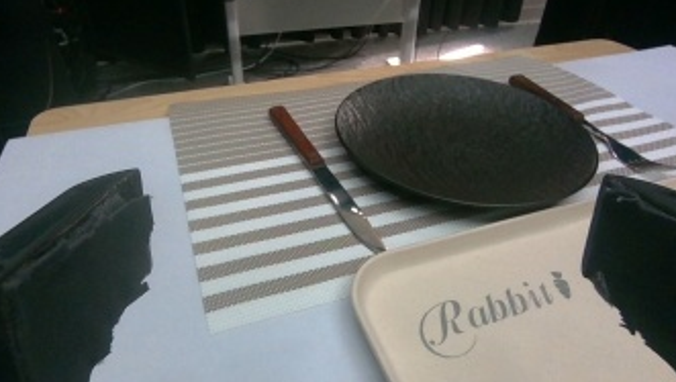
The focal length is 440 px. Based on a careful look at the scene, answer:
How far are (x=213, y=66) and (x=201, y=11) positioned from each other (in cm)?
29.8

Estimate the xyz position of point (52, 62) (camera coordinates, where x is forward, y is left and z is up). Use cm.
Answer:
(123.4, 82.7, 37.2)

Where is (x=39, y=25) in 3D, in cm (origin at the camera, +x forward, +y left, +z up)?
(113.5, 79.8, 44.2)

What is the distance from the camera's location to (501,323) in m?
0.24

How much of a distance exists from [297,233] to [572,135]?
0.24m

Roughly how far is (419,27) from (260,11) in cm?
109.7

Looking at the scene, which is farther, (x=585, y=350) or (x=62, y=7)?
(x=62, y=7)

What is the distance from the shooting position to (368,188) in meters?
0.33

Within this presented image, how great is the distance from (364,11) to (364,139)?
62.50 inches

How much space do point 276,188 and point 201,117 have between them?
0.14m

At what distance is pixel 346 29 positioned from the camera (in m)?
2.31

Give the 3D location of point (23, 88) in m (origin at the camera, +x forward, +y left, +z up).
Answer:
(1.177, 0.868, 0.282)

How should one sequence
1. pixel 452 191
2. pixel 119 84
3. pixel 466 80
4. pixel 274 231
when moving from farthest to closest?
pixel 119 84, pixel 466 80, pixel 452 191, pixel 274 231

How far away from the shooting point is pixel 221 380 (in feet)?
0.70

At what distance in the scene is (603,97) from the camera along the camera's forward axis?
1.556ft

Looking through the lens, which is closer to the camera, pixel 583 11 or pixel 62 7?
pixel 583 11

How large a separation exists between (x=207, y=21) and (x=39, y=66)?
109.0 cm

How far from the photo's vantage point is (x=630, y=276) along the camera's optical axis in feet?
0.25

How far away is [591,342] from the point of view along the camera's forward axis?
0.774 feet

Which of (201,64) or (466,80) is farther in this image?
(201,64)

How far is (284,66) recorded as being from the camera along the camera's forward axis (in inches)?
80.44

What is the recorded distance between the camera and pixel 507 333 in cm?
23.8

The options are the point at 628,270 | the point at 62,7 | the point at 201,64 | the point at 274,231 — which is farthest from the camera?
the point at 201,64
